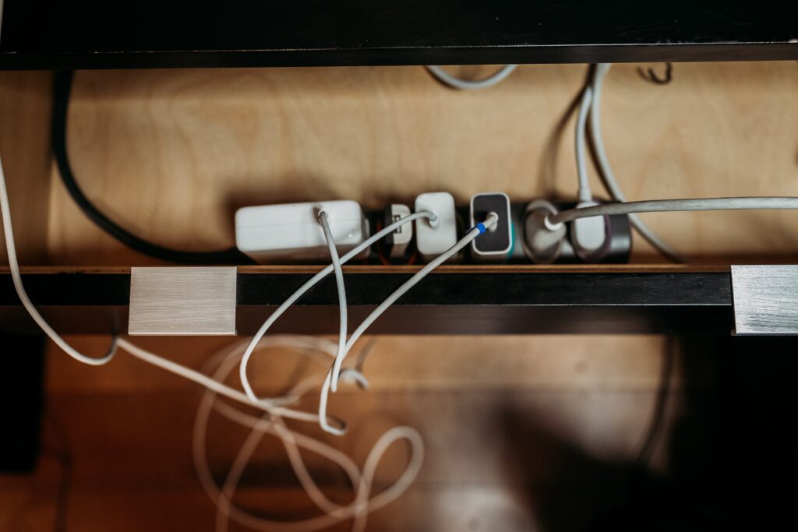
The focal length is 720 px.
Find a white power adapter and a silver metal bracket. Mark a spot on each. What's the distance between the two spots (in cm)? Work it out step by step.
White power adapter: at (298, 231), depth ≈ 43.8 cm
Silver metal bracket: at (181, 301), depth ≈ 39.8 cm
Difference in the image plane ≈ 7.1 cm
Depth difference = 43.8 - 39.8 = 4.0 cm
Total distance = √(difference in the image plane² + depth difference²) = √(7.1² + 4.0²) = 8.1 cm
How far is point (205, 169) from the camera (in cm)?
52.3
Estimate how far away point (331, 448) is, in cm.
54.9
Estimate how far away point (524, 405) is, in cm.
54.4
